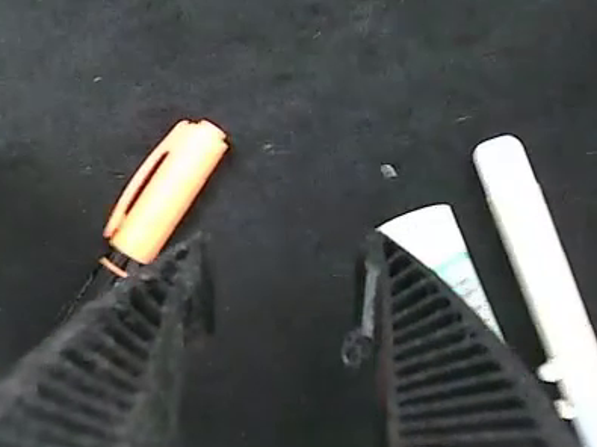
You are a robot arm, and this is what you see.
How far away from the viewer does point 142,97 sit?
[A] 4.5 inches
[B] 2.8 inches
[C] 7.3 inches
C
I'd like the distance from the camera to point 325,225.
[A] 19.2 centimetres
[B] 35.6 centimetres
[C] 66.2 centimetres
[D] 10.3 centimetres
A
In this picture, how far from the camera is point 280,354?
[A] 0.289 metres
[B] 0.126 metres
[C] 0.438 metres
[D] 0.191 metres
D
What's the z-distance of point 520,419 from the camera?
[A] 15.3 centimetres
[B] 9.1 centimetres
B
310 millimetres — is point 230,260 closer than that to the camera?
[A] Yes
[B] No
A
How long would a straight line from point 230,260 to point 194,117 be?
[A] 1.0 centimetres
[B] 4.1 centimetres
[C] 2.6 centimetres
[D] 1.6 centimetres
B
